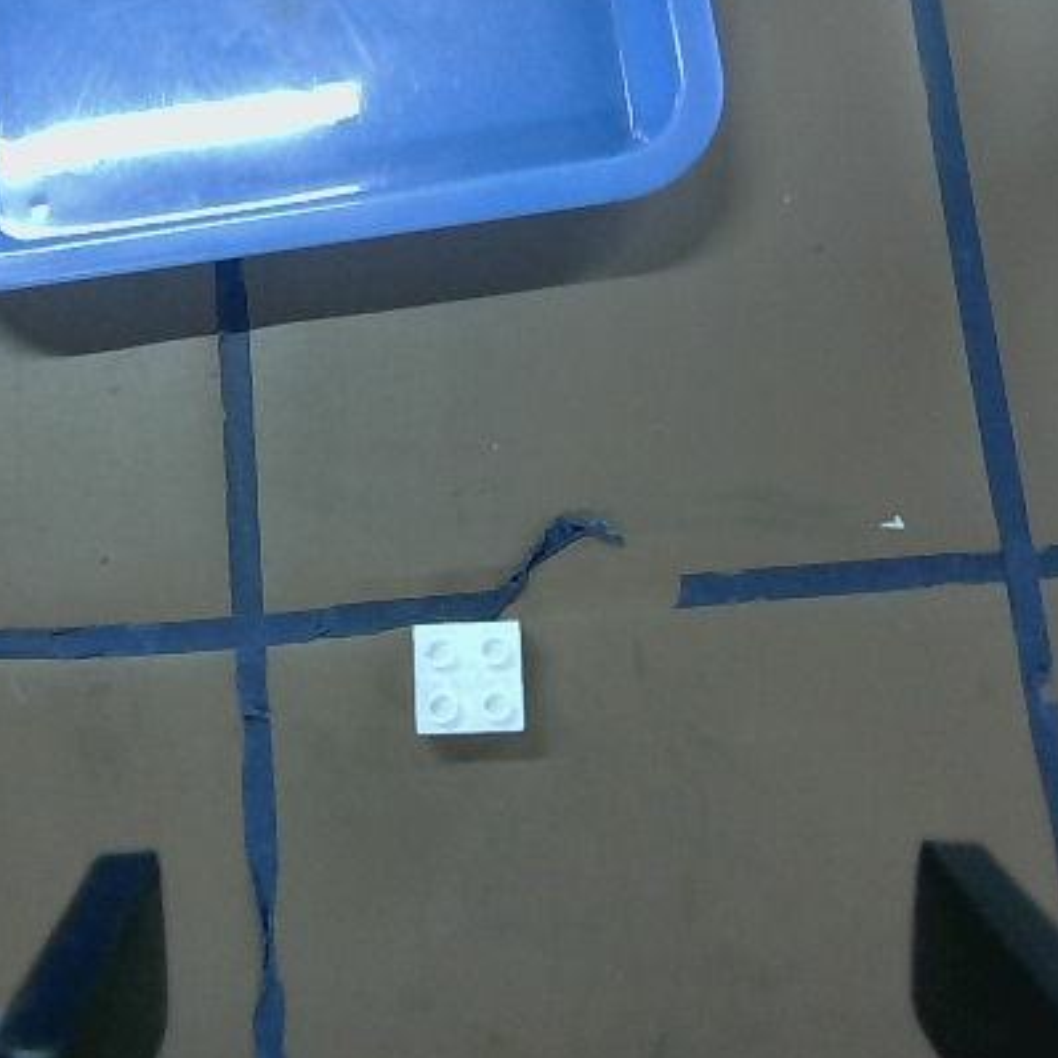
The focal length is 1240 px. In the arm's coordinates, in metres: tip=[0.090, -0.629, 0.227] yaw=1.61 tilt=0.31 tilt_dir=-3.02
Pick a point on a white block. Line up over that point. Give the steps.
White block: pixel (469, 665)
Where the gripper would land: (506, 766)
Offset right in the picture ≈ -0.011 m
Offset up in the picture ≈ 0.030 m
Picture right, in the arm's axes = (cos(yaw), sin(yaw)) = (cos(1.61), sin(1.61)) = (-0.039, 0.999)
Picture up, in the arm's axes = (-sin(yaw), cos(yaw)) = (-0.999, -0.039)
Move = offset right × picture right + offset up × picture up = -0.011 × (-0.039, 0.999) + 0.030 × (-0.999, -0.039) = (-0.030, -0.012) m
Target = tip + move = (0.090, -0.629) + (-0.030, -0.012) = (0.060, -0.641) m
Distance to move = √((-0.030)² + (-0.012)²) = 0.032 m
Lined up to begin with (within 0.02 m)? 0.032 ≥ 0.02, so no
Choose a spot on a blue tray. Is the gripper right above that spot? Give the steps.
Blue tray: pixel (190, 27)
Where the gripper would land: (506, 766)
Offset right in the picture ≈ -0.100 m
Offset up in the picture ≈ 0.248 m
Picture right, in the arm's axes = (cos(yaw), sin(yaw)) = (cos(1.61), sin(1.61)) = (-0.039, 0.999)
Picture up, in the arm's axes = (-sin(yaw), cos(yaw)) = (-0.999, -0.039)
Move = offset right × picture right + offset up × picture up = -0.100 × (-0.039, 0.999) + 0.248 × (-0.999, -0.039) = (-0.244, -0.110) m
Target = tip + move = (0.090, -0.629) + (-0.244, -0.110) = (-0.154, -0.739) m
Distance to move = √((-0.244)² + (-0.110)²) = 0.268 m
Lined up (within 0.02 m)? 0.268 ≥ 0.02, so no
